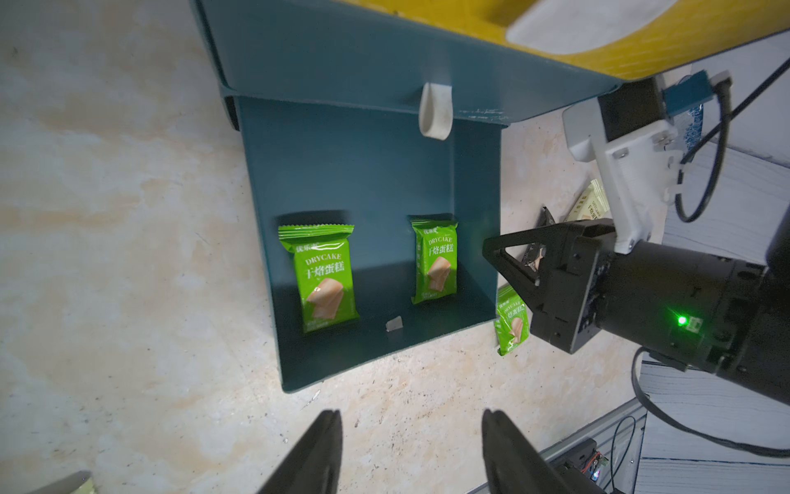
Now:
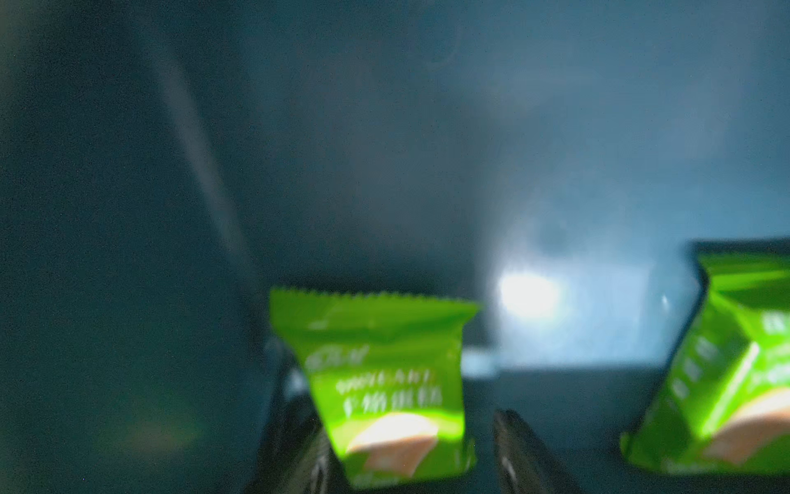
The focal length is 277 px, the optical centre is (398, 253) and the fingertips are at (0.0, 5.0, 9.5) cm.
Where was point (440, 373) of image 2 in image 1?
[343, 255]
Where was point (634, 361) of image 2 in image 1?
[405, 259]
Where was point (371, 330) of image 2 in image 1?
[317, 237]
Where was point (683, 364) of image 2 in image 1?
[417, 256]
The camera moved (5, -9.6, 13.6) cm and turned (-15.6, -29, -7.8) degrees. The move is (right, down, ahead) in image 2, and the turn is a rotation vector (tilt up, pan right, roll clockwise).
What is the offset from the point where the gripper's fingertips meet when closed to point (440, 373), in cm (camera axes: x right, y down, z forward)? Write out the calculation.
Match in image 1: (343, 255)
Lens distortion: small
Corrected for the turn = (343, 255) rotated by (15.6, 29, 7.8) degrees = (494, 177)
Parallax in y = 177 - 373 = -196 px
Pixels from centre = 177 - 253 = -76 px
Depth = (focal length × move down - pixels from centre × move ahead) / parallax = (277 × (-9.6) - (-76) × 13.6) / (-196) = (-2659.2 - (-1033.6)) / (-196) = -1625.6 / (-196) = 8.3 cm
Right of the camera ≈ 1.3 cm
Down from the camera ≈ 3.4 cm
Offset = (right, down, depth) - fingertips = (1.3, 3.4, 8.3) - (0.0, 5.0, 9.5) = (1.3, -1.6, -1.2) cm
Between the fingers? no
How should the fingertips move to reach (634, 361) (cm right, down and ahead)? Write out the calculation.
Match in image 1: (405, 259)
Lens distortion: small
Corrected for the turn = (405, 259) rotated by (15.6, 29, 7.8) degrees = (569, 187)
Parallax in y = 187 - 361 = -174 px
Pixels from centre = 187 - 253 = -66 px
Depth = (focal length × move down - pixels from centre × move ahead) / parallax = (277 × (-9.6) - (-66) × 13.6) / (-174) = (-2659.2 - (-897.6)) / (-174) = -1761.6 / (-174) = 10.1 cm
Right of the camera ≈ 8.6 cm
Down from the camera ≈ 3.7 cm
Offset = (right, down, depth) - fingertips = (8.6, 3.7, 10.1) - (0.0, 5.0, 9.5) = (8.6, -1.3, 0.6) cm
Between the fingers? no
